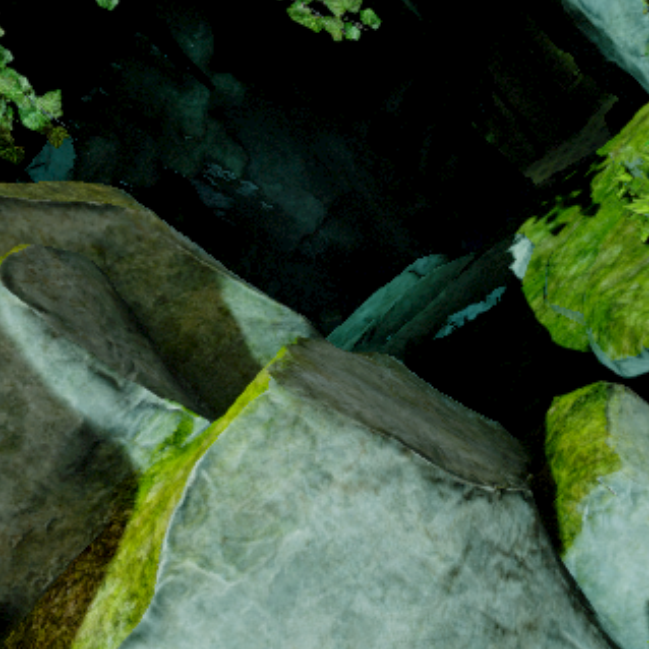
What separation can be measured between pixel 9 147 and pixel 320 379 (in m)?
2.93

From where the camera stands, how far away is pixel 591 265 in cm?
815

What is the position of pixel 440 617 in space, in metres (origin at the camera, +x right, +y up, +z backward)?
(0.45, -1.15, -2.39)

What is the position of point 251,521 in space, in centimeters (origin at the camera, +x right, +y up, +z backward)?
(-24, -69, -224)

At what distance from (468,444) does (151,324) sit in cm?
186

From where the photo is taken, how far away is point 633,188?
7.19 m

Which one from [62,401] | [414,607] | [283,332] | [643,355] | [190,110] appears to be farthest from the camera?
[190,110]

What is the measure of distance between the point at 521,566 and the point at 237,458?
1.42m

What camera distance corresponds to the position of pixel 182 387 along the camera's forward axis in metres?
3.41

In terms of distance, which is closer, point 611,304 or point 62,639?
point 62,639

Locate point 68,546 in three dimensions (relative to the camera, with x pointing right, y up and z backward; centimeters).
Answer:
(-97, -87, -260)

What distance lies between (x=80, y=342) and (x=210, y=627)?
4.64ft

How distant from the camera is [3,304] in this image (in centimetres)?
287

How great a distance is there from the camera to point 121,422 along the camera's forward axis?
2.84m

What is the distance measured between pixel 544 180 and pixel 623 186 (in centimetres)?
2917

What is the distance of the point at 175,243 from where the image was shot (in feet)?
13.6

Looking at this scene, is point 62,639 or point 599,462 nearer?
point 62,639

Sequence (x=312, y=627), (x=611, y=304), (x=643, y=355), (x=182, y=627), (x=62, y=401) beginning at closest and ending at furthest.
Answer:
1. (x=182, y=627)
2. (x=312, y=627)
3. (x=62, y=401)
4. (x=643, y=355)
5. (x=611, y=304)

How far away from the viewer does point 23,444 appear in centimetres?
274

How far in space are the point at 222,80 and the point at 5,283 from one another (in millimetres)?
21097

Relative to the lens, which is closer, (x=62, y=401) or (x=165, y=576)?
(x=165, y=576)

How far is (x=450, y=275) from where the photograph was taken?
46.3 ft

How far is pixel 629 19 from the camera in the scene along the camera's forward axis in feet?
24.9
